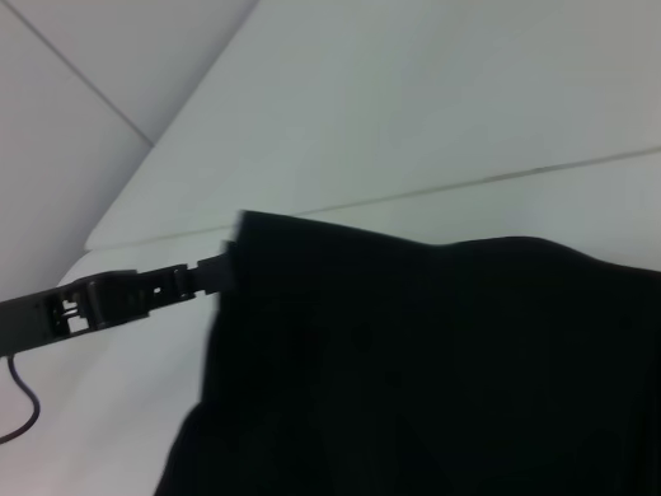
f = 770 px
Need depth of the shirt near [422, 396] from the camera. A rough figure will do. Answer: 37 cm
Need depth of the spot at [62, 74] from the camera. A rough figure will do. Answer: 90 cm
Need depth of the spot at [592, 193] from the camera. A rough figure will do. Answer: 40 cm
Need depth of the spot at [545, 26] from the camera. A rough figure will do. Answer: 54 cm
